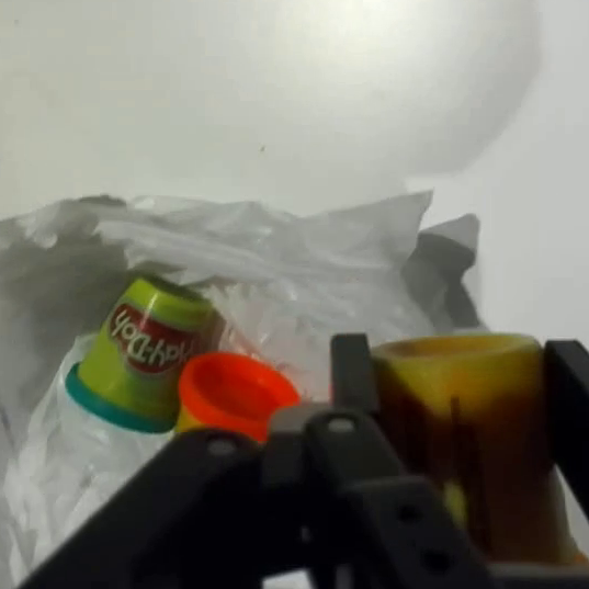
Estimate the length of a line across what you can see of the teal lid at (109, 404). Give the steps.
Real size ≈ 4.2 cm
Edges: (66, 376), (150, 432)
Size in the image = √((150 - 66)² + (432 - 376)²) = 101 px
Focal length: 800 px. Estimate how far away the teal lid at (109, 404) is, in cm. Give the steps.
Distance from the camera = focal length × real size / size in the image = 800 × 4.2 / 101 = 33.3 cm
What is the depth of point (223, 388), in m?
0.326
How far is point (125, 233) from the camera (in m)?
0.289
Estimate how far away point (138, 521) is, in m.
0.102
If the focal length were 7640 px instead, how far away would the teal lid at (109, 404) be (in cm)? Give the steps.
Distance from the camera = focal length × real size / size in the image = 7640 × 4.2 / 101 = 317.7 cm
